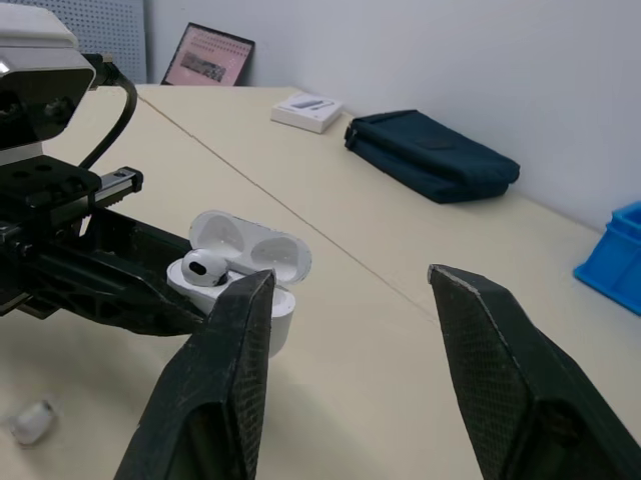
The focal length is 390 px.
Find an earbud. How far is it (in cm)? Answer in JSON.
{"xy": [203, 269], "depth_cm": 14.5}
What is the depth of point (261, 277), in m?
0.095
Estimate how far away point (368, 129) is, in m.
0.591
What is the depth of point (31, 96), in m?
0.133
